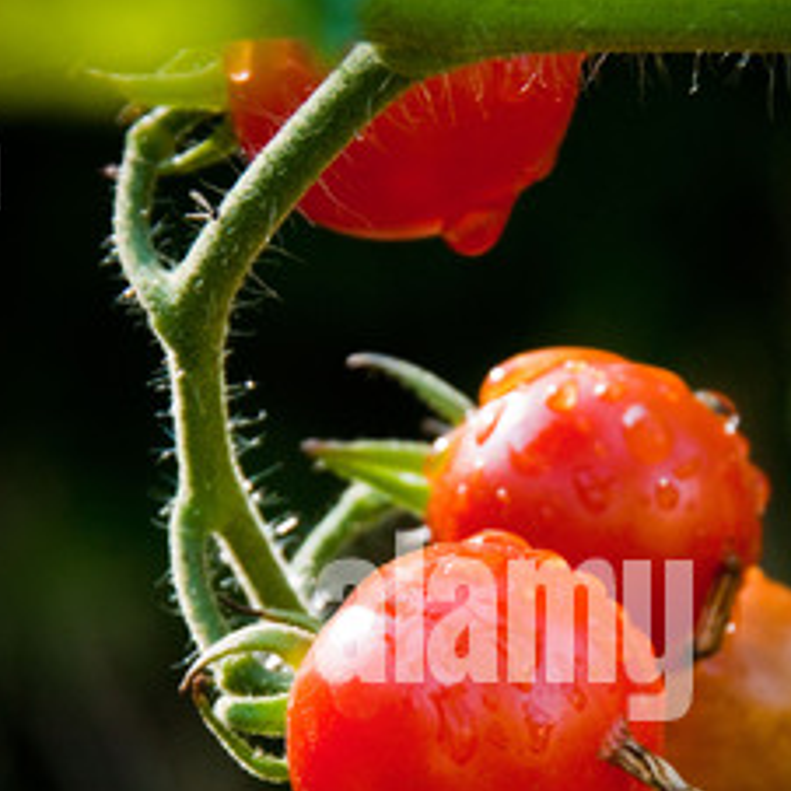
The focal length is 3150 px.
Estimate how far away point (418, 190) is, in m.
0.235
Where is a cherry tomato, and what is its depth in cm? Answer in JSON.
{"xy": [474, 729], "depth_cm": 21.0}
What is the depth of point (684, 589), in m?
0.235
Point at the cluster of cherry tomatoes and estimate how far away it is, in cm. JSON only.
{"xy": [579, 740], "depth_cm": 21.1}
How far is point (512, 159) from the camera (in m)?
0.236
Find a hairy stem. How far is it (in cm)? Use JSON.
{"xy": [208, 327], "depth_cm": 22.2}
